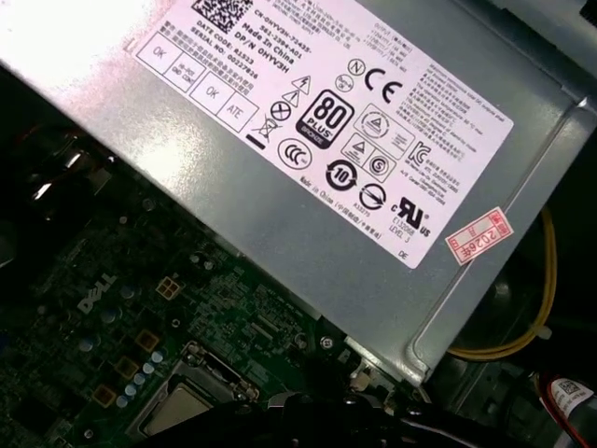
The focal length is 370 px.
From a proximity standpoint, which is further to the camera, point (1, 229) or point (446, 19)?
point (1, 229)

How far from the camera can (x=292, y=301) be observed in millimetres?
219

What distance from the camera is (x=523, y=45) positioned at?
86 mm

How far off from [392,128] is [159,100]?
0.05 meters

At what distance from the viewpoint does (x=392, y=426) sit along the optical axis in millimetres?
97

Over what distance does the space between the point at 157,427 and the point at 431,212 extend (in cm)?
19.6

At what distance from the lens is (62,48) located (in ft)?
0.26

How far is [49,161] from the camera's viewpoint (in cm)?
17.5

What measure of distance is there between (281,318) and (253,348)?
2.3 cm

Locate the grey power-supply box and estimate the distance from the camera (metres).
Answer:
[308, 187], 0.080 metres

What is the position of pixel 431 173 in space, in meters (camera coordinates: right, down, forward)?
(0.030, -0.012, 0.083)

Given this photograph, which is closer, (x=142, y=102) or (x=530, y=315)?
(x=142, y=102)

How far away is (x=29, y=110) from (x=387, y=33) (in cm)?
12.8

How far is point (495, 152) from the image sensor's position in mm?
84

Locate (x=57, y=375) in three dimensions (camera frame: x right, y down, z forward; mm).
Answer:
(-135, 82, 204)

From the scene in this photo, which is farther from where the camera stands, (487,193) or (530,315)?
(530,315)

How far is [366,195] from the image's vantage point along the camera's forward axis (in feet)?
0.27

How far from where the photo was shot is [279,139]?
0.08 metres
